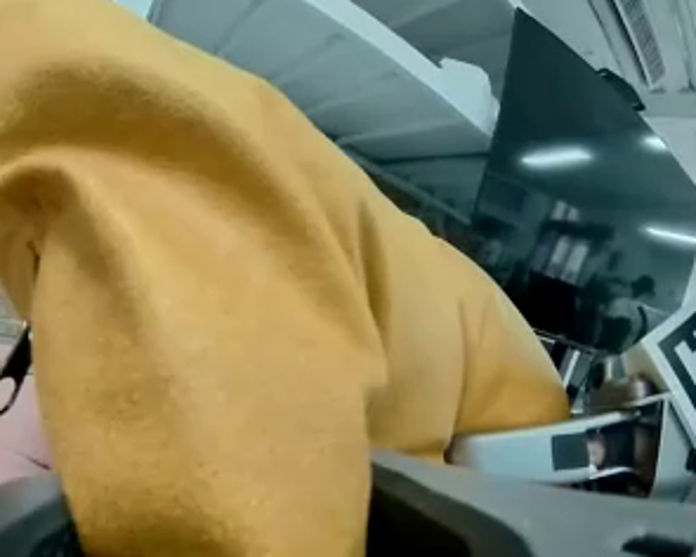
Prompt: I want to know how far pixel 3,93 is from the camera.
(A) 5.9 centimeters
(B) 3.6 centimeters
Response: (A) 5.9 centimeters

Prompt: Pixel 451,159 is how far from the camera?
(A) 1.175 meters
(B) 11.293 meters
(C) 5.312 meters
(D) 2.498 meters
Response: (A) 1.175 meters

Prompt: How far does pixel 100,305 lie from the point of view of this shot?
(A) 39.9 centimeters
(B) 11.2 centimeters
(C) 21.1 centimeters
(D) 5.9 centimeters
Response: (D) 5.9 centimeters

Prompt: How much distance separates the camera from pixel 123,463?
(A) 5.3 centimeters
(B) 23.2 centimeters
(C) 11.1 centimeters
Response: (A) 5.3 centimeters

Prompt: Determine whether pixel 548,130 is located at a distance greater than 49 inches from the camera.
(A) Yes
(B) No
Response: (B) No

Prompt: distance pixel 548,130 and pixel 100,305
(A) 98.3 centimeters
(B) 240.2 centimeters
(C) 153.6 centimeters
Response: (A) 98.3 centimeters

